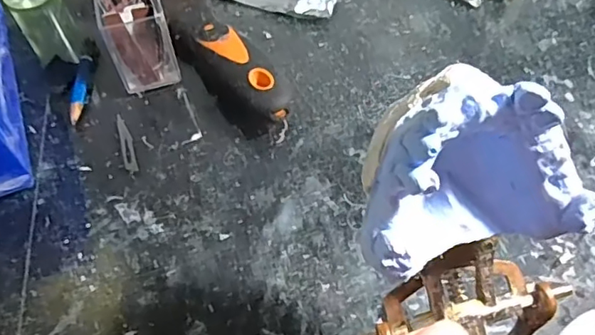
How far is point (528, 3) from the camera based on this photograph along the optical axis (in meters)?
0.359

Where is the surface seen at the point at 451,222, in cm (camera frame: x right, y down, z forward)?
(4.7, 1.7, 17.0)

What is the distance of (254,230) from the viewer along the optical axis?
0.911 ft

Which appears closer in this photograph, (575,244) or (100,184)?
(575,244)

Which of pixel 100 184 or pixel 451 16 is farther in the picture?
pixel 451 16

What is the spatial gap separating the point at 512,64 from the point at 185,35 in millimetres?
198

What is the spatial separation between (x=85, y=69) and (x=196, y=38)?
7.0 cm

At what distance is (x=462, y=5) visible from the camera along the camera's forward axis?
36.0 cm

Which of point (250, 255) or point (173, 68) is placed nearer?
point (250, 255)

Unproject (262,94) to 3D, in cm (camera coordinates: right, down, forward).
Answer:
(-1.8, -3.9, 29.5)

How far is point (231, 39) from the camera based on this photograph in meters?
0.317

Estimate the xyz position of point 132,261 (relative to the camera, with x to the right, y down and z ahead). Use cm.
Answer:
(-7.9, 4.5, 27.3)

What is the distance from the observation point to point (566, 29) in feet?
1.124

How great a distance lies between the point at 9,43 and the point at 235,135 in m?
0.165

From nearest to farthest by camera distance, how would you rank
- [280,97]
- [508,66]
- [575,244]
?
[575,244], [280,97], [508,66]

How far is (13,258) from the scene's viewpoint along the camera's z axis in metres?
0.278

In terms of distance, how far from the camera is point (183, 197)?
0.957ft

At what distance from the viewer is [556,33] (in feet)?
1.120

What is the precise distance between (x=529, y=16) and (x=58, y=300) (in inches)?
12.54

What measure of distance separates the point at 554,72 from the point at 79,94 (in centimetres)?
27.9

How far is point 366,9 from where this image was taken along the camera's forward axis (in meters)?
0.364

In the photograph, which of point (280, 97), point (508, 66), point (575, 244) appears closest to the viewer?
point (575, 244)

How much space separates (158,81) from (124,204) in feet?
0.266
